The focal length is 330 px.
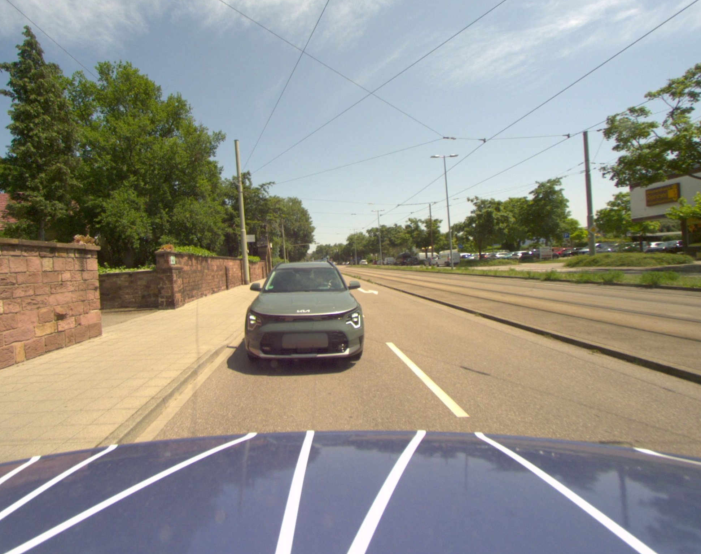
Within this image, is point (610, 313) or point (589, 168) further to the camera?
point (589, 168)

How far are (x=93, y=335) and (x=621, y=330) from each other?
1076 centimetres

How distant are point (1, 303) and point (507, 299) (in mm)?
13392

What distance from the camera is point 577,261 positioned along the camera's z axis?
94.2 ft

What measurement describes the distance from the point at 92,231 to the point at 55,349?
33801 mm

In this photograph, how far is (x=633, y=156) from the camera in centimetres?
1942

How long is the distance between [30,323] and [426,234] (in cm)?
6194

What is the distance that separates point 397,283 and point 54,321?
18685mm

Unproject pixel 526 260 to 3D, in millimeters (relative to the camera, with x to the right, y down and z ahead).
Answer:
(20637, -2032, 42556)

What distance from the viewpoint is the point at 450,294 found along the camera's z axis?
14867mm

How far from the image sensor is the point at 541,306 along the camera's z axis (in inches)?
417

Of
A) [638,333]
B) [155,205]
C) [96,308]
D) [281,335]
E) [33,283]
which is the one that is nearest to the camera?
[281,335]

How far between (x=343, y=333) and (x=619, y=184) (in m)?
25.1

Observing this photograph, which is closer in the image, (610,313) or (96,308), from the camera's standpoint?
(96,308)

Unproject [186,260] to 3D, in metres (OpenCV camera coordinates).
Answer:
(-6.66, -0.65, 12.44)

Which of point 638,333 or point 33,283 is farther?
point 638,333

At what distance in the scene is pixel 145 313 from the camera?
1076 centimetres

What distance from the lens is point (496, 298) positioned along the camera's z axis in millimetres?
12864

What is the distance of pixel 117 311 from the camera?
36.3 ft

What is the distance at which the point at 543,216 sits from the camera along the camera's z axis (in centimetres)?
4207

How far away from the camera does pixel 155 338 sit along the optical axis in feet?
23.1

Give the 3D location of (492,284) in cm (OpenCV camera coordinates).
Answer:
(703, 38, 1790)

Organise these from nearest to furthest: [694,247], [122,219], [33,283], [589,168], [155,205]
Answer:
[33,283], [122,219], [155,205], [589,168], [694,247]
